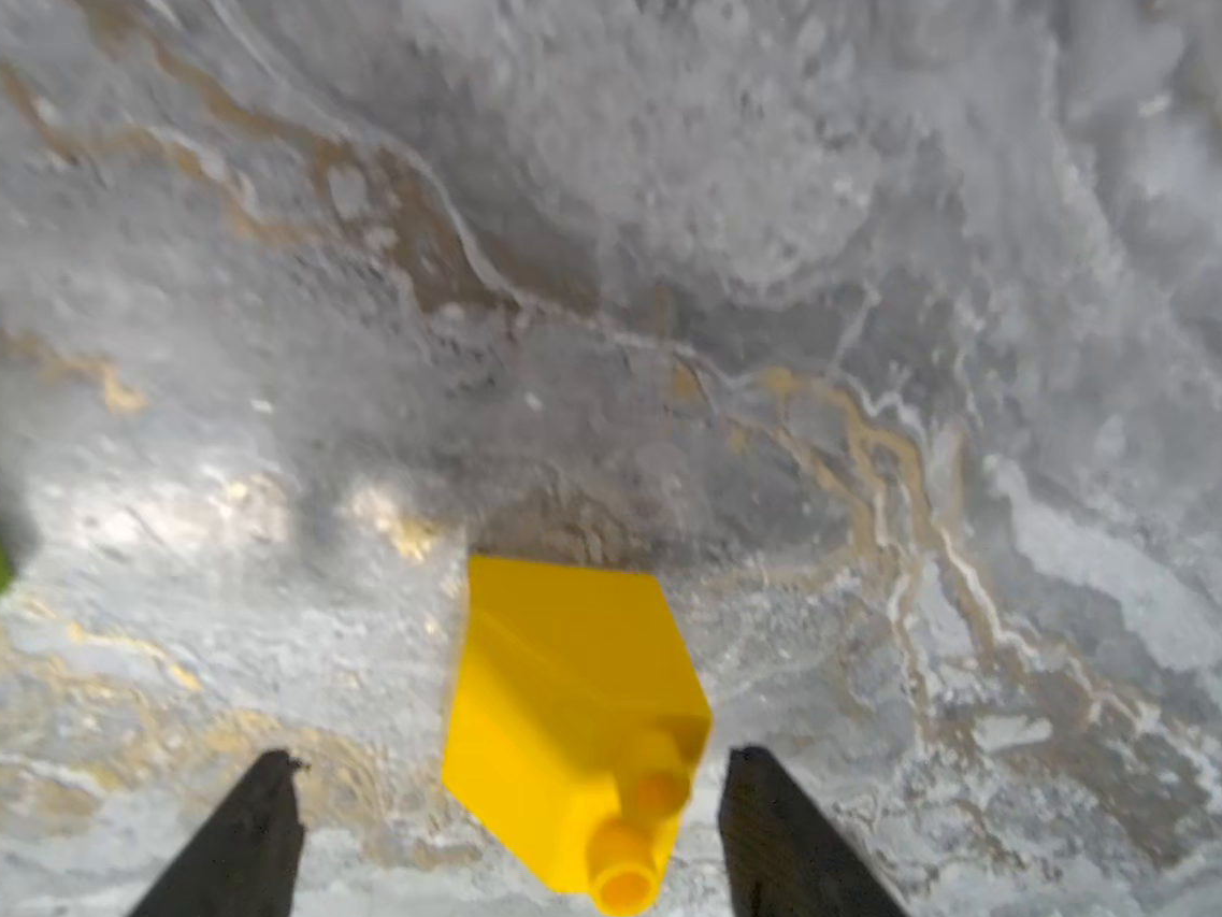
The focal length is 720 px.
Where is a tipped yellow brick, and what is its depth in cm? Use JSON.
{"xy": [569, 702], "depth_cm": 9.3}
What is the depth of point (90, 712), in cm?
12.0
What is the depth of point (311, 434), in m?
0.11
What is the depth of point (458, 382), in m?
0.11
